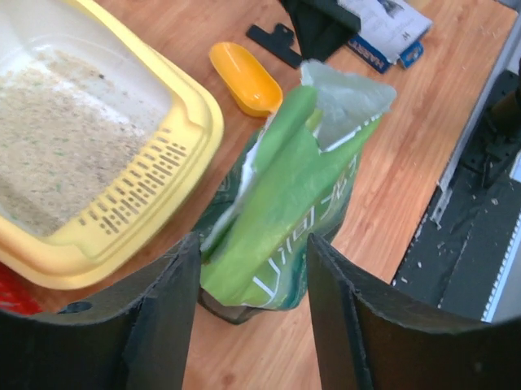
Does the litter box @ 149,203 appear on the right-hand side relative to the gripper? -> no
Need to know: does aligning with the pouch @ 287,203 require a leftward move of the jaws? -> no
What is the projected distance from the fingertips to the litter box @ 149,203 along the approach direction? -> 5.6 inches
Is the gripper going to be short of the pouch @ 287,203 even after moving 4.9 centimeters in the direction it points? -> yes
